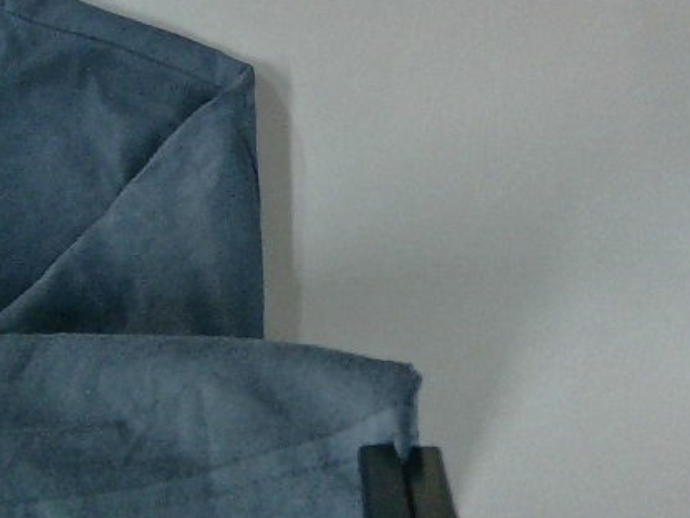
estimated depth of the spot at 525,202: 31.2 cm
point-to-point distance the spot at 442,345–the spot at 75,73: 19.1 cm
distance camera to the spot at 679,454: 29.5 cm
